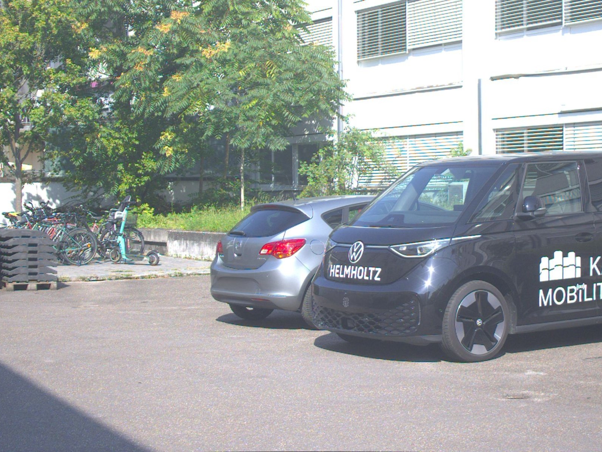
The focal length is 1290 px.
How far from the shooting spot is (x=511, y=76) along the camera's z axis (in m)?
26.6

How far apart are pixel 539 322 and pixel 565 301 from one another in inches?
12.8

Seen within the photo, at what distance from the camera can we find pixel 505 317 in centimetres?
1171

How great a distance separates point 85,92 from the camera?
100ft

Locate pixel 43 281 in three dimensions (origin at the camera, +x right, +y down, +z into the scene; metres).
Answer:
(-4.11, 0.88, 20.61)

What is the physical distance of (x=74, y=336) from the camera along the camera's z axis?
13832 millimetres

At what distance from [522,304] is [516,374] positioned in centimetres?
94

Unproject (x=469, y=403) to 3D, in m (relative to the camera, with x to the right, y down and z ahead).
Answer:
(1.27, 1.33, 9.73)

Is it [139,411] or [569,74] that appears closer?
[139,411]

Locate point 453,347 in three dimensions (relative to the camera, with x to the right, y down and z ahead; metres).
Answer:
(1.36, 1.07, 11.44)

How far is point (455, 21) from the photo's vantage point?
28269mm

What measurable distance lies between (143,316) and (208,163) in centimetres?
1958

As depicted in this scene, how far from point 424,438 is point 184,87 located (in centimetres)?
2146

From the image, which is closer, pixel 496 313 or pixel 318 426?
pixel 318 426

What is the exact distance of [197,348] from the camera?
12.8 meters

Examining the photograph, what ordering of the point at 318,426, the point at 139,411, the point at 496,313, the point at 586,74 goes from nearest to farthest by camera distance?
the point at 318,426
the point at 139,411
the point at 496,313
the point at 586,74

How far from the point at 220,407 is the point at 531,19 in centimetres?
1952

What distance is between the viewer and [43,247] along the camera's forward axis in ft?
67.5

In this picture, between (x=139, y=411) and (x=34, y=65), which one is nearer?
(x=139, y=411)

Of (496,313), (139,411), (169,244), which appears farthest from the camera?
(169,244)

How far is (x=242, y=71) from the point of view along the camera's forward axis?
28.3m

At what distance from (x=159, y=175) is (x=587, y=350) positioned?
19386 mm

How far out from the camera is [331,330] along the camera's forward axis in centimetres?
1237
